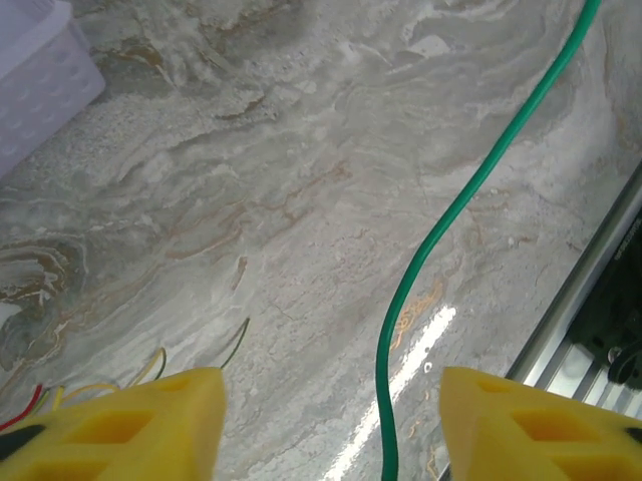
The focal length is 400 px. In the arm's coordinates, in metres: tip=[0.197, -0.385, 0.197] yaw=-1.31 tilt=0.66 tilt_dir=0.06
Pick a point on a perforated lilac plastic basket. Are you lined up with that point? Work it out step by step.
Perforated lilac plastic basket: pixel (50, 77)
Spot straight below the gripper: (289, 345)
Error right in the image ≈ -0.142 m
Error up in the image ≈ 0.151 m
Image right, in the arm's axes = (cos(yaw), sin(yaw)) = (cos(-1.31), sin(-1.31)) = (0.258, -0.966)
Image up, in the arm's axes = (-sin(yaw), cos(yaw)) = (0.966, 0.258)
Move = error right × image right + error up × image up = -0.142 × (0.258, -0.966) + 0.151 × (0.966, 0.258) = (0.109, 0.176) m
New position = tip + move = (0.197, -0.385) + (0.109, 0.176) = (0.306, -0.209) m
Distance to move = √(0.109² + 0.176²) = 0.207 m
Lined up (within 0.02 m)? 0.207 ≥ 0.02, so no
